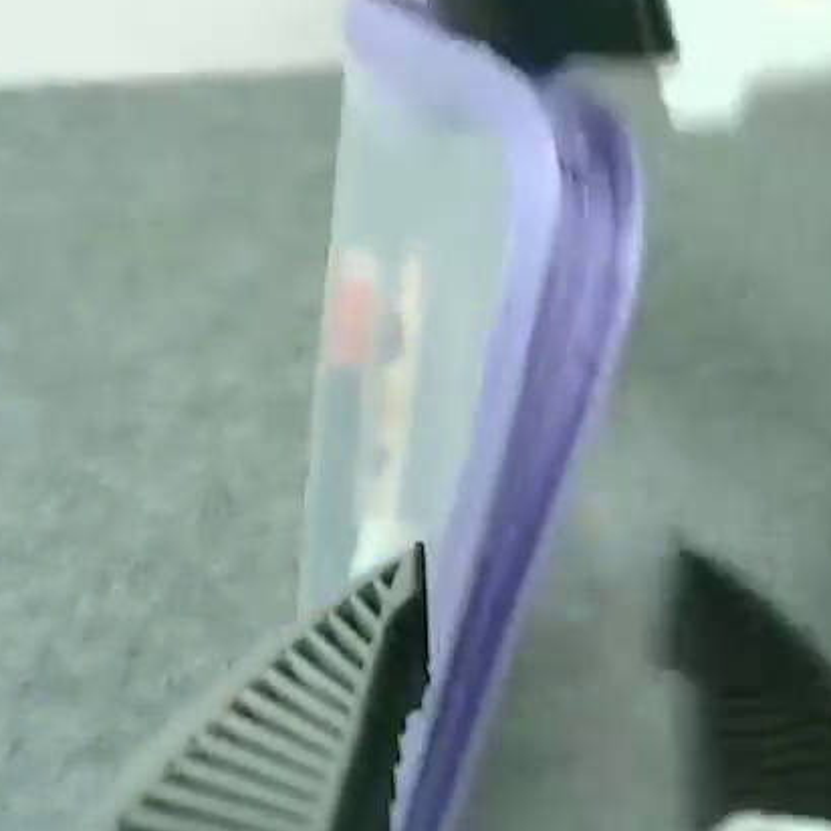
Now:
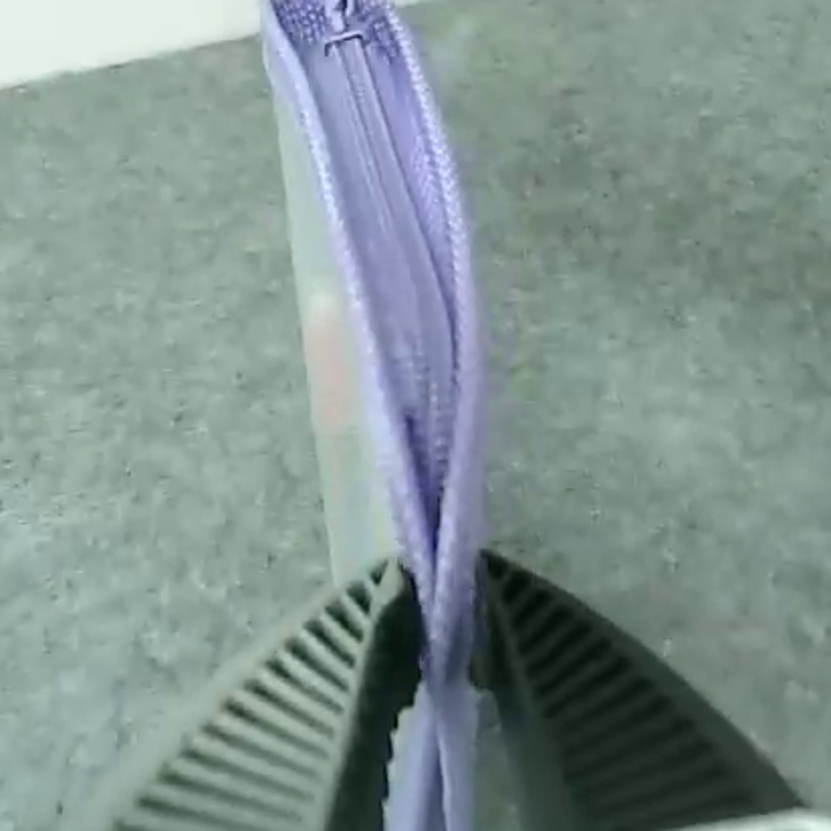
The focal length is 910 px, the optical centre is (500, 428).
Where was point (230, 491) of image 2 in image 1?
[166, 508]
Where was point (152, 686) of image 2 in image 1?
[56, 694]
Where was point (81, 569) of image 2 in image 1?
[2, 569]
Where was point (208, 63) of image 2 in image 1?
[195, 100]
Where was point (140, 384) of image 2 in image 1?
[87, 393]
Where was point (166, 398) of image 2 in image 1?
[112, 410]
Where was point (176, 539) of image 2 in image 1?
[104, 550]
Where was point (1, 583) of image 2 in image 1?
out of view
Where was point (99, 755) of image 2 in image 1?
out of view
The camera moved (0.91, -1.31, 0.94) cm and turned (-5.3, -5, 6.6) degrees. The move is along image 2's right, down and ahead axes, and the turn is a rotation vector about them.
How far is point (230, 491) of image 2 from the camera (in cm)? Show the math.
In image 1: (166, 508)
Lens distortion: small
Without the rotation = (166, 508) rotated by (5.3, 5, -6.6) degrees = (261, 455)
Shift in y = 455 - 491 = -36 px
Pixels from centre = 455 - 428 = 27 px
Depth = (focal length * move down - pixels from centre * move ahead) / shift = (910 * (-1.31) - 27 * 0.94) / (-36) = (-1192.1 - 25.38) / (-36) = -1217.48 / (-36) = 33.8 cm
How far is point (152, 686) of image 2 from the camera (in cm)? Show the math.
In image 1: (56, 694)
Lens distortion: small
Without the rotation = (56, 694) rotated by (5.3, 5, -6.6) degrees = (186, 639)
Shift in y = 639 - 686 = -47 px
Pixels from centre = 639 - 428 = 211 px
Depth = (focal length * move down - pixels from centre * move ahead) / shift = (910 * (-1.31) - 211 * 0.94) / (-47) = (-1192.1 - 198.34) / (-47) = -1390.44 / (-47) = 29.6 cm
